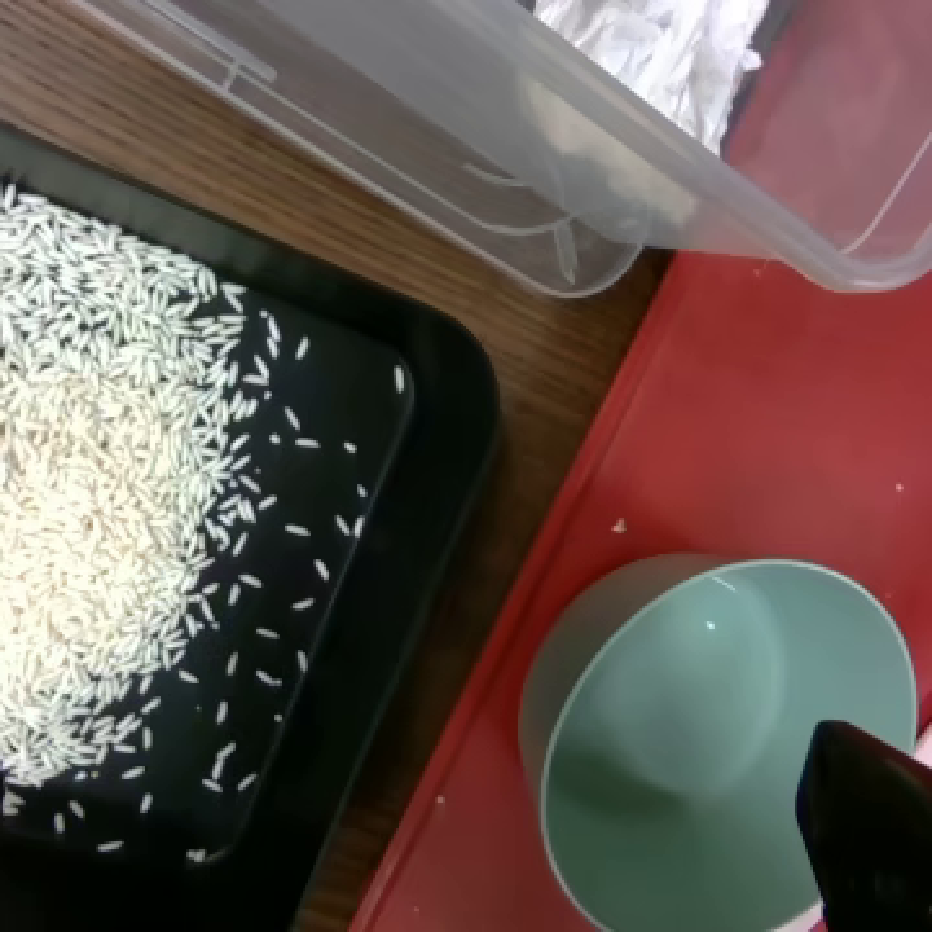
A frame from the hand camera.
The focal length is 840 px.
How far must the fingertips go to be at the black tray at (425, 436)? Use a full sentence.
Measured from the fingertips, the black tray at (425, 436) is 0.146 metres away.

Which way must you shift to be aligned with the green bowl at (705, 656): left or right? Use a full sentence.
Compared with the jaws, the green bowl at (705, 656) is off to the right.

Estimate the camera's range to the green bowl at (705, 656). Use a full sentence.
The distance from the camera to the green bowl at (705, 656) is 0.276 metres.

